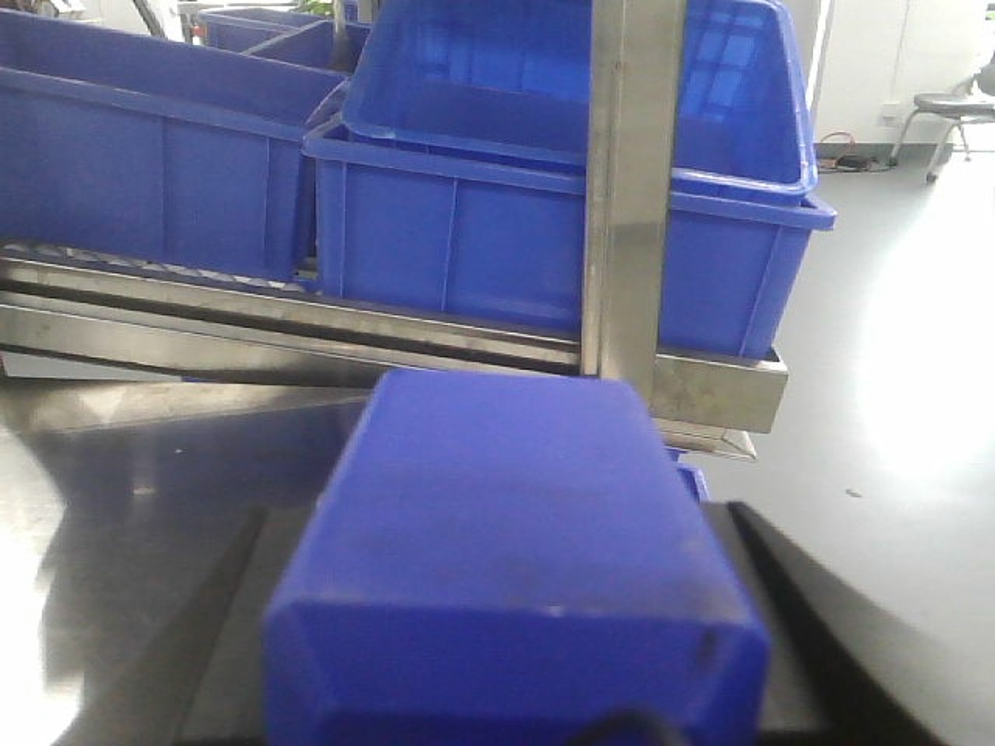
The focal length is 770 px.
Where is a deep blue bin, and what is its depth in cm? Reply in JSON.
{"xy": [509, 574], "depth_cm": 7.3}
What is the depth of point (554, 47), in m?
0.932
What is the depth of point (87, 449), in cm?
59.3
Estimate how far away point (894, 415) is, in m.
2.004
